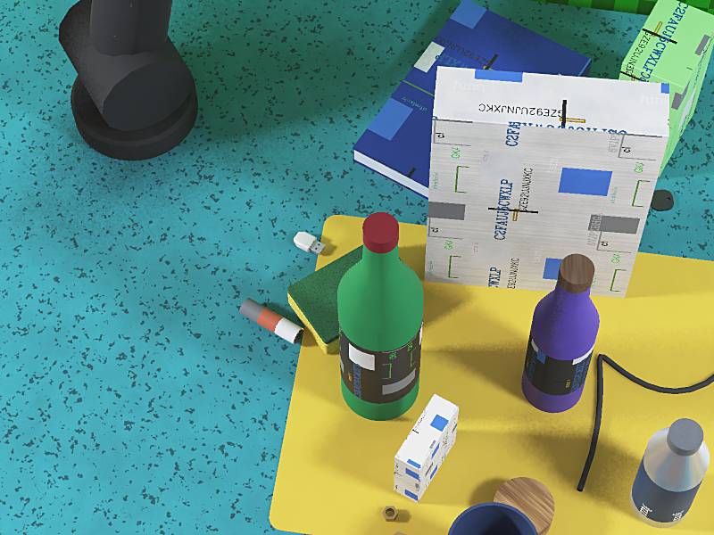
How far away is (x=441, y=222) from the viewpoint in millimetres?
1573

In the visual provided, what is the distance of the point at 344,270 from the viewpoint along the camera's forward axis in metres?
1.650

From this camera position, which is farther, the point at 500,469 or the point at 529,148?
the point at 500,469

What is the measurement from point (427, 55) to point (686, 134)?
28.9 cm

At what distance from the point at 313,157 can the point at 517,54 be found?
0.814 ft

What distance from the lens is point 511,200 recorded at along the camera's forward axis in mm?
1526

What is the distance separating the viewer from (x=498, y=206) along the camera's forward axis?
5.045 feet

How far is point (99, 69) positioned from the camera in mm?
1652

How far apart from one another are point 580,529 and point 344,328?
300 millimetres

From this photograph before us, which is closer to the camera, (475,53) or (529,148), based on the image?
(529,148)

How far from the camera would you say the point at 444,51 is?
5.875ft

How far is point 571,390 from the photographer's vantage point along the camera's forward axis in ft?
5.140

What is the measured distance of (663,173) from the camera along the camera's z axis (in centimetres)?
173.9

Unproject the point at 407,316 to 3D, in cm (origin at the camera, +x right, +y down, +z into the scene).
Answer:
(4.4, 4.3, 143.9)

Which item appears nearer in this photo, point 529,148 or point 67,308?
point 529,148

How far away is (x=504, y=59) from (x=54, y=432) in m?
0.619

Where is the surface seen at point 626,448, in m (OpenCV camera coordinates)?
(0.258, 0.173, 1.585)
